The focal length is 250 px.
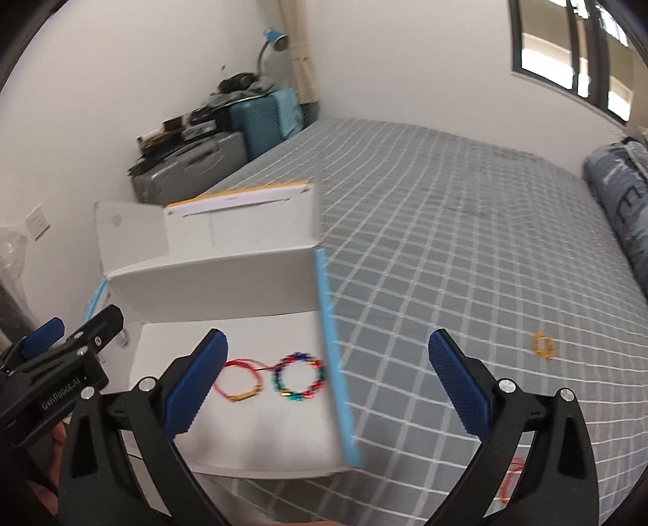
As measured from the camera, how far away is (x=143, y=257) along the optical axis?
1.235ft

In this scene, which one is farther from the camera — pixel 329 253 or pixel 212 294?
pixel 329 253

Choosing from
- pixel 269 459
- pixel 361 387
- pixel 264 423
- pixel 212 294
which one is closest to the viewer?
pixel 269 459

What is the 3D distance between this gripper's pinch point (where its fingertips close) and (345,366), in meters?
0.196

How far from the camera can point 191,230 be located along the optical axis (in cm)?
48.1

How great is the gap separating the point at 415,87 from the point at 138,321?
1.285 meters

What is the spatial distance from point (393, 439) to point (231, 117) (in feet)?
3.772

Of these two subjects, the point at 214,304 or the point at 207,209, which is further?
the point at 207,209

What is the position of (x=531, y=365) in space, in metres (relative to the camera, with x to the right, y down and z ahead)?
(0.295, 0.148, 0.257)

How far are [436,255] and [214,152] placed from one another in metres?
0.826

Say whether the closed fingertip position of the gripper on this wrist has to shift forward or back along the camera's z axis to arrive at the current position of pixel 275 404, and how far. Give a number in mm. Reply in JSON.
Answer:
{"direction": "forward", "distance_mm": 132}

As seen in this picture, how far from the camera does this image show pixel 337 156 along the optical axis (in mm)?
861

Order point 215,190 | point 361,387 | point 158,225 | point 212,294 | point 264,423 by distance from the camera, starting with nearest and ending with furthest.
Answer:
point 264,423
point 361,387
point 212,294
point 158,225
point 215,190

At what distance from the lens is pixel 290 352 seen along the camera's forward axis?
0.315m

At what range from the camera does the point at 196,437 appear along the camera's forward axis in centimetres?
22.1

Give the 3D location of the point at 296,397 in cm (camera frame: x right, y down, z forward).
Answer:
(-4.2, 15.8, 26.7)

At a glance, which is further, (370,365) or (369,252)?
(369,252)

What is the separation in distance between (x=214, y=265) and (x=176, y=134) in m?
0.824

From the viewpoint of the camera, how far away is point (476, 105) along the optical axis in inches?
31.56

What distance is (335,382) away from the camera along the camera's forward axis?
176 mm

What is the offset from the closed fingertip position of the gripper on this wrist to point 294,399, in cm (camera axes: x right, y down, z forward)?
(-4.5, 12.4, 13.6)

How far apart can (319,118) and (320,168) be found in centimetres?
63.6

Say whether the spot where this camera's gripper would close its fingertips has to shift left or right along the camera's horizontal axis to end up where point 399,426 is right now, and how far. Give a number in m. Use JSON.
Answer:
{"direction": "right", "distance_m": 0.077}

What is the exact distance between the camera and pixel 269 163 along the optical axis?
85.0 cm

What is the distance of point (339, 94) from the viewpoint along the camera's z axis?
3.498ft

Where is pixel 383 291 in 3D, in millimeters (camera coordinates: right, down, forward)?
(82, 43, 388)

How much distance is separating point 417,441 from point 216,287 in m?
0.316
